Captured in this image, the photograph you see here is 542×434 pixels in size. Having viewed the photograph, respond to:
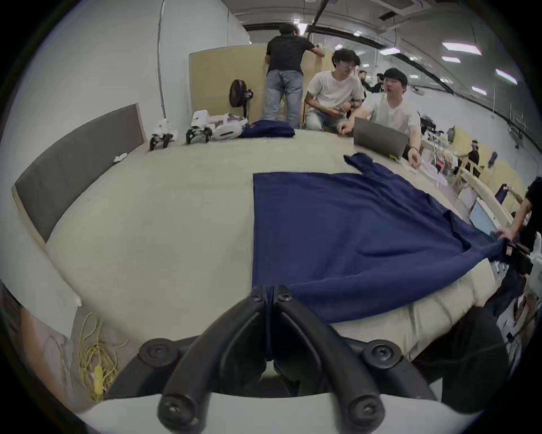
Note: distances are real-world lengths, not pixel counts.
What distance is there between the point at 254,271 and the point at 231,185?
0.879ft

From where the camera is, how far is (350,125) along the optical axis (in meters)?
0.874

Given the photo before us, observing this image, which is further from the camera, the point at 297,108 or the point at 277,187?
the point at 297,108

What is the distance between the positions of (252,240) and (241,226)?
4.2 centimetres

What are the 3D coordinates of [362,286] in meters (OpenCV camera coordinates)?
(0.124, 0.092, 0.181)

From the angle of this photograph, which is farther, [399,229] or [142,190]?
[142,190]

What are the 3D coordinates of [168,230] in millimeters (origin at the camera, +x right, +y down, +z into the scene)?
(-225, 28, 306)

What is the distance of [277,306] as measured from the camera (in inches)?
3.35

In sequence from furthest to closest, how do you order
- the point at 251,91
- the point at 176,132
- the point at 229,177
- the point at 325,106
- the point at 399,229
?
1. the point at 251,91
2. the point at 325,106
3. the point at 176,132
4. the point at 229,177
5. the point at 399,229

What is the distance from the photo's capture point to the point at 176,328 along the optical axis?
0.557 ft

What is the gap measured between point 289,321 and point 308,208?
28.9 cm

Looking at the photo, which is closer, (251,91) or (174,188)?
(174,188)

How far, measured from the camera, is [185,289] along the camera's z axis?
216mm

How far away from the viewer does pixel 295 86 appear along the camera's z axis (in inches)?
44.24

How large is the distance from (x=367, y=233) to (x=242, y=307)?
278 millimetres

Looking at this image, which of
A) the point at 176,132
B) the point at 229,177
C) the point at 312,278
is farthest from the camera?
the point at 176,132

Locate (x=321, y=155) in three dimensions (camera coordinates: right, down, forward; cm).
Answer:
(20.9, -25.6, 61.2)

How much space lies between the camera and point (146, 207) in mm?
367

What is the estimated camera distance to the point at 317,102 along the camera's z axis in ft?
3.931

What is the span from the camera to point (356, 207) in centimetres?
34.7

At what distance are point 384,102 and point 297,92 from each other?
2.569 ft

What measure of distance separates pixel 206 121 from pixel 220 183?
61.9 centimetres

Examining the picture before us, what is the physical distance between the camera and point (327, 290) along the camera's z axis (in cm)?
18.1
